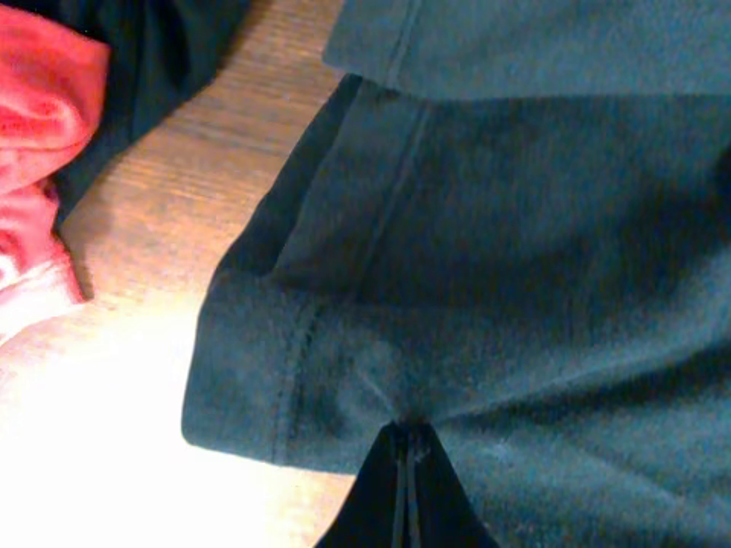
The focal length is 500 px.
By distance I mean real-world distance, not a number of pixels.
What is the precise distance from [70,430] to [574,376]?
0.656 feet

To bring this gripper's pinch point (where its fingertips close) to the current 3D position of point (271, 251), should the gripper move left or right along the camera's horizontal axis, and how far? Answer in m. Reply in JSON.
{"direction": "left", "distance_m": 0.039}

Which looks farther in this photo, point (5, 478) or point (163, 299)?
point (5, 478)

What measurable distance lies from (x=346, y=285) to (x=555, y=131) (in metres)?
0.09

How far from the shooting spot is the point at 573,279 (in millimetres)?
154

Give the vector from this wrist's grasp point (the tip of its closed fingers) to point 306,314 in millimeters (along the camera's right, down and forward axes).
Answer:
(-26, -22, 60)

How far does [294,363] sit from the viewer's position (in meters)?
0.15

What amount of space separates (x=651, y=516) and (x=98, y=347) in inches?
8.60

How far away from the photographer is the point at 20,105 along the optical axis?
0.17m

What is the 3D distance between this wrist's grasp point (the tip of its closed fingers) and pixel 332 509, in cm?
11.7

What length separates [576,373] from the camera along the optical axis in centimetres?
14.9

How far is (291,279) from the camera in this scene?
0.531 ft

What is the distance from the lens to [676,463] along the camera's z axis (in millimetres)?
158

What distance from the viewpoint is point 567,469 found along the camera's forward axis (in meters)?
0.16

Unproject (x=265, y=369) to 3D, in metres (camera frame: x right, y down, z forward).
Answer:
(-0.030, 0.029, 0.154)

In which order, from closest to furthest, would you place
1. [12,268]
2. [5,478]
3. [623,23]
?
1. [623,23]
2. [12,268]
3. [5,478]

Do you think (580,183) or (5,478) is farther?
(5,478)

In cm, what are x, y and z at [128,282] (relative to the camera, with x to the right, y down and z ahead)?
(-9.1, 0.3, 20.0)

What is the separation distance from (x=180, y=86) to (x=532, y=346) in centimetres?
14.9

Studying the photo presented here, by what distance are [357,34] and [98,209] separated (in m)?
0.12

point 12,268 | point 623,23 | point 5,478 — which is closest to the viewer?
point 623,23

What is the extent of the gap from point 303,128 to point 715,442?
7.00 inches

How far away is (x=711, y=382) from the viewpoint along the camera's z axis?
0.15 meters

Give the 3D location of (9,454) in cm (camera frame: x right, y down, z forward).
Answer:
(-14.9, 7.6, 22.2)

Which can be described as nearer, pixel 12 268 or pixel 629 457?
pixel 629 457

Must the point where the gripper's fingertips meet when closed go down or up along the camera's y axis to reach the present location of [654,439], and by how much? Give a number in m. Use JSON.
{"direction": "down", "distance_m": 0.021}

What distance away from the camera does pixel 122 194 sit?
0.643ft
